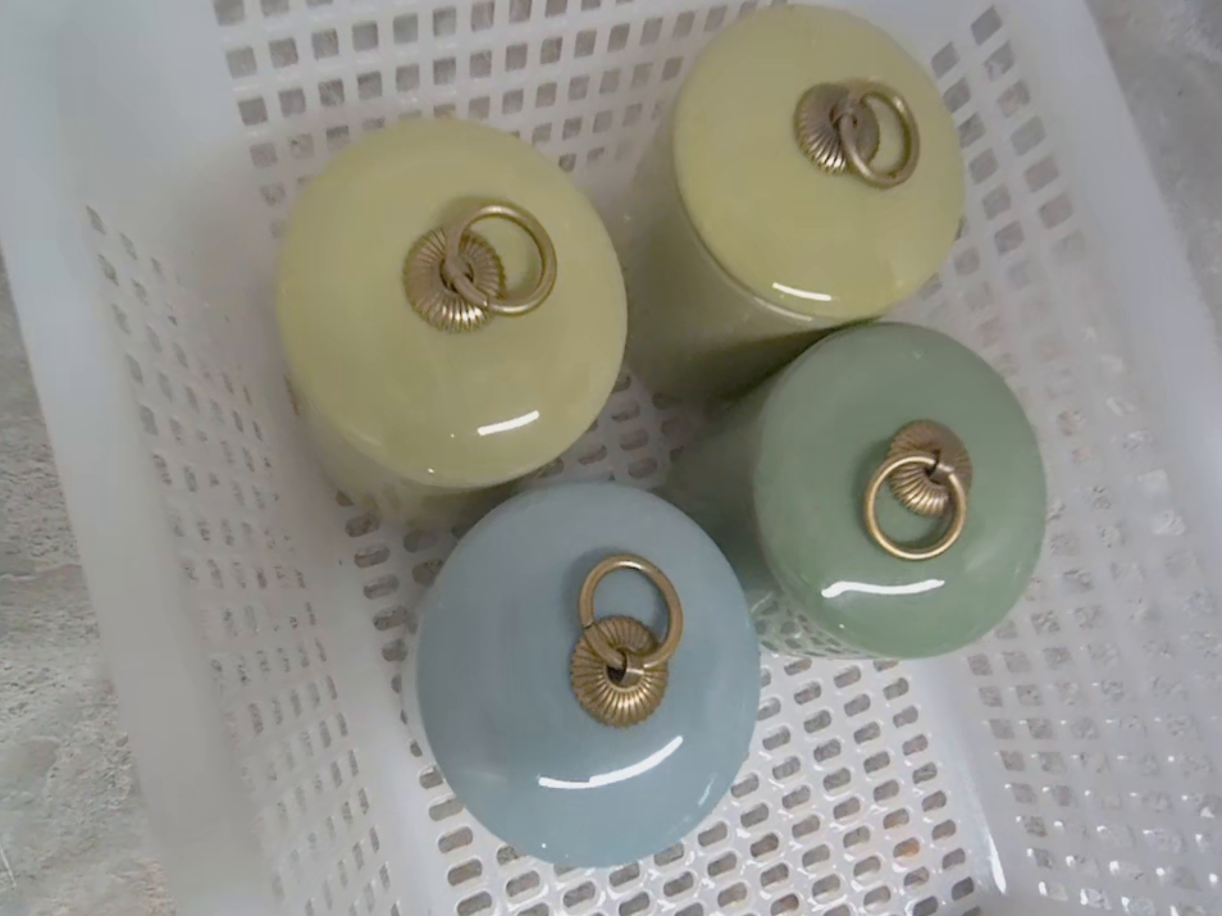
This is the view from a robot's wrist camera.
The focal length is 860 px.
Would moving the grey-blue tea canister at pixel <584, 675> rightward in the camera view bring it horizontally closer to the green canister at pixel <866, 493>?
Yes
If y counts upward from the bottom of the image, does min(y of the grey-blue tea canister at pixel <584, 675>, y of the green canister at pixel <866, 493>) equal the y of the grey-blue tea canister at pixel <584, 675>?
Yes
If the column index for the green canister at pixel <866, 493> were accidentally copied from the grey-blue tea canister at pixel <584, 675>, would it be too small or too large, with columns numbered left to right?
Too small
